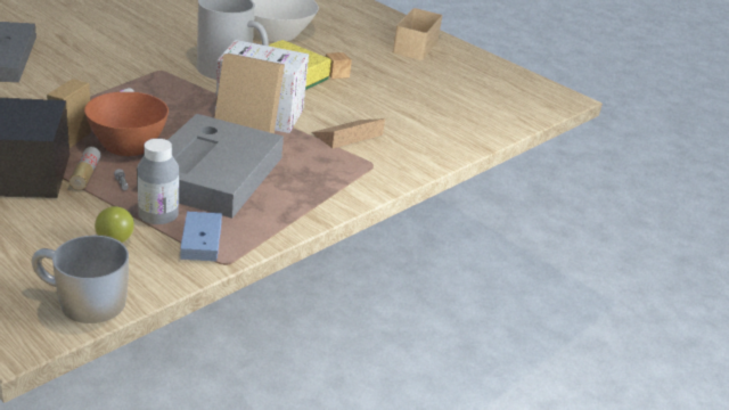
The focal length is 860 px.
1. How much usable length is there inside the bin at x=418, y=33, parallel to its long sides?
11 cm.
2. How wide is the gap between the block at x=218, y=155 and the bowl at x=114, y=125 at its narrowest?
2 cm.
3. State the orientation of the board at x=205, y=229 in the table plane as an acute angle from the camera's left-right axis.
86 deg.
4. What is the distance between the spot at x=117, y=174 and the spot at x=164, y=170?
12 cm.
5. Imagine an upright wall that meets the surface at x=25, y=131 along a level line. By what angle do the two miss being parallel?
90 deg.
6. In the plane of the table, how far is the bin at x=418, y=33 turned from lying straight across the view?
71 deg.
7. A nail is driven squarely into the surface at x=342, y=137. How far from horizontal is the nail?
1 deg.
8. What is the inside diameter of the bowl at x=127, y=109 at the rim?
10 cm.
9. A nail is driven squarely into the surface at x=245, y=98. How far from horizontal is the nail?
18 deg.
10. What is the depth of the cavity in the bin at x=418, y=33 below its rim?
5 cm.
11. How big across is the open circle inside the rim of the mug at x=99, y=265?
7 cm.
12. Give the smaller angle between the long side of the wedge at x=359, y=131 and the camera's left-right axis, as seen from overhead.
38 deg.
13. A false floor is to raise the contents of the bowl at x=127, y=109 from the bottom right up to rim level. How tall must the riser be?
5 cm.
